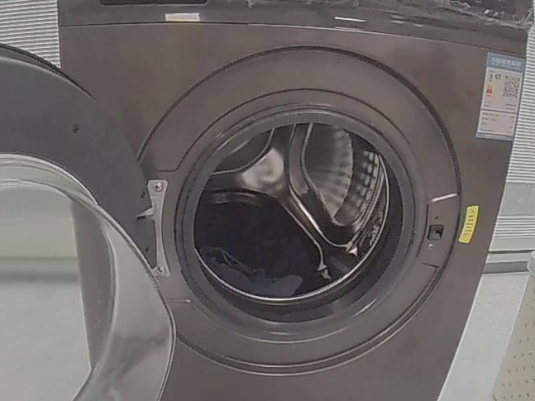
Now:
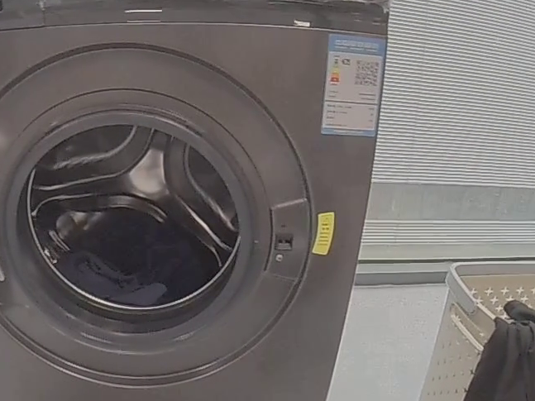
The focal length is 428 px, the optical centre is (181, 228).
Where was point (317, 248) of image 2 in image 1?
[462, 238]
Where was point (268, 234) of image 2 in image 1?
[423, 225]
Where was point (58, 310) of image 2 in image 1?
[221, 304]
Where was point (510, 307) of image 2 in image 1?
out of view
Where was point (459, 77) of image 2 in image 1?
hidden
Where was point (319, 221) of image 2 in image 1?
[466, 214]
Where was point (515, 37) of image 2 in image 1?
out of view
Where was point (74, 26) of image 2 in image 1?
[279, 25]
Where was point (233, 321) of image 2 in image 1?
[383, 306]
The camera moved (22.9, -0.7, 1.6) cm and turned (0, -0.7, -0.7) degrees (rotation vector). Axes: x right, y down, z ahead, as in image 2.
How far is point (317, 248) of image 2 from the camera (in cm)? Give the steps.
Same point in image 1: (462, 238)
Lens distortion: too large to triangulate
Estimated depth: about 51.3 cm
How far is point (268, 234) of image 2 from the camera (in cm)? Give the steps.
Same point in image 1: (423, 225)
Lens distortion: too large to triangulate
Estimated depth: about 51.7 cm
